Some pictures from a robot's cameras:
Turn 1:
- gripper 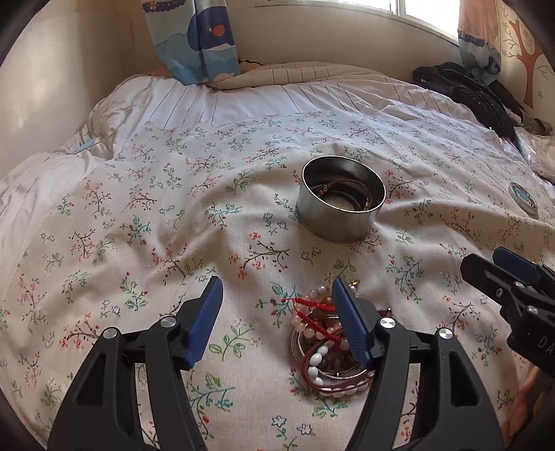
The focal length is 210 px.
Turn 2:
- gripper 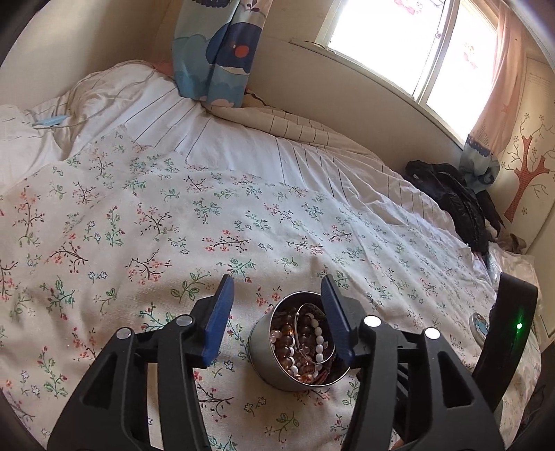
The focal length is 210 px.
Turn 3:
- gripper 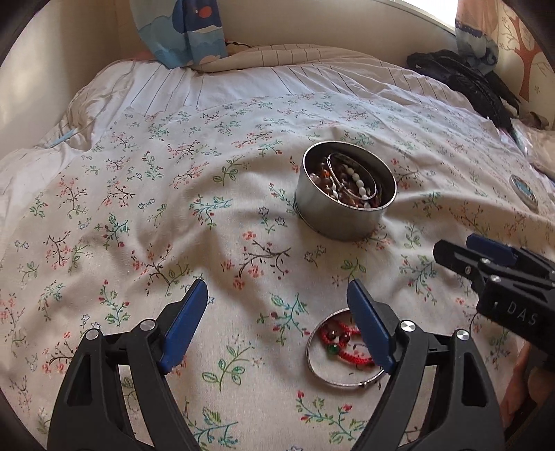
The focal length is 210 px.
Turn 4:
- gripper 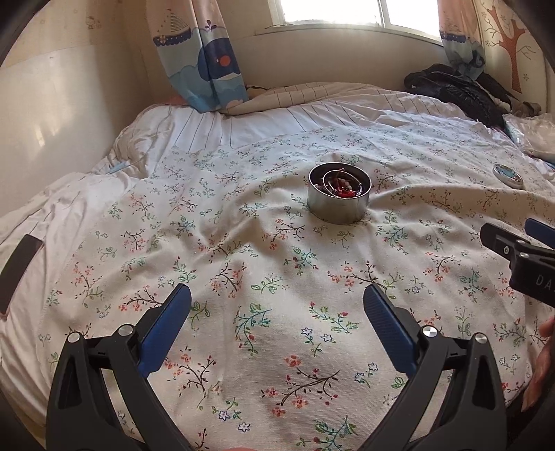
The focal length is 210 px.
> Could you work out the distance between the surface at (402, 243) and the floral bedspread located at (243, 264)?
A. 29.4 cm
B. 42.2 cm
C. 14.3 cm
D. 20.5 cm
D. 20.5 cm
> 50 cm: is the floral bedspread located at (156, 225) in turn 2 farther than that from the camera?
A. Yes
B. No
B. No
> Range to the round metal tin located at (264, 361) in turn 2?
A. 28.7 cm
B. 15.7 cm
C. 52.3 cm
B. 15.7 cm
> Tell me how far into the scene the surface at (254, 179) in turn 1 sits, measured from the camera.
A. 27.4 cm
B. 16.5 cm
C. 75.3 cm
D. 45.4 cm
A. 27.4 cm
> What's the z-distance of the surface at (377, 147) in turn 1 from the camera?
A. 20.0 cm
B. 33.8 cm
B. 33.8 cm
